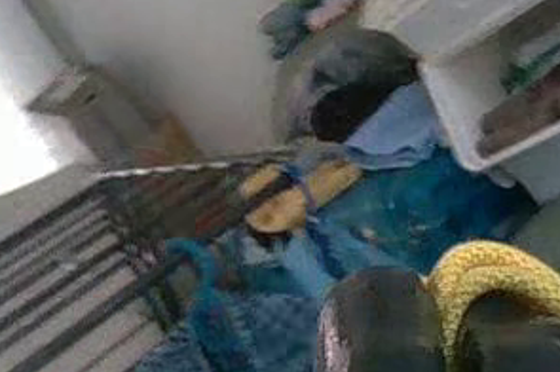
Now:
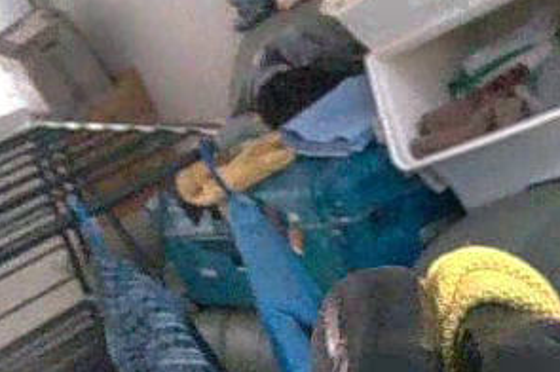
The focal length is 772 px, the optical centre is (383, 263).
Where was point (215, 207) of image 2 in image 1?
[288, 233]
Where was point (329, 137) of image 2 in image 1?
[393, 149]
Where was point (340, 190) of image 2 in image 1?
[413, 199]
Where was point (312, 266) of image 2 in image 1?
hidden
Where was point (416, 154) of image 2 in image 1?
[483, 154]
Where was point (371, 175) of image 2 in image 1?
[441, 180]
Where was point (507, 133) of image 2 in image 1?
out of view
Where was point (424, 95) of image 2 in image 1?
[481, 95]
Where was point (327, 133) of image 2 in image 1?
[390, 145]
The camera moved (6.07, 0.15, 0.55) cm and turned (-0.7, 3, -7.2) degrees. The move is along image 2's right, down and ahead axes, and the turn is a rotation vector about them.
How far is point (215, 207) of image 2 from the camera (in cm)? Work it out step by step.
Same point in image 1: (288, 233)
Lens distortion: small
Corrected for the turn = (288, 233) rotated by (0.7, -3, 7.2) degrees = (252, 209)
Disparity in x = 252 - 215 = 37 px
Pixels from centre = 252 - 383 = -131 px
Depth = (focal length × move right - pixels from centre × move ahead) / disparity = (772 × 6.07 - (-131) × 0.55) / 37 = (4686.04 - (-72.05)) / 37 = 4758.09 / 37 = 128.6 cm
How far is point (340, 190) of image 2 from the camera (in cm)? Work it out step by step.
Same point in image 1: (413, 199)
Lens distortion: small
Corrected for the turn = (413, 199) rotated by (0.7, -3, 7.2) degrees = (381, 191)
Disparity in x = 381 - 340 = 41 px
Pixels from centre = 381 - 383 = -2 px
Depth = (focal length × move right - pixels from centre × move ahead) / disparity = (772 × 6.07 - (-2) × 0.55) / 41 = (4686.04 - (-1.1)) / 41 = 4687.14 / 41 = 114.3 cm
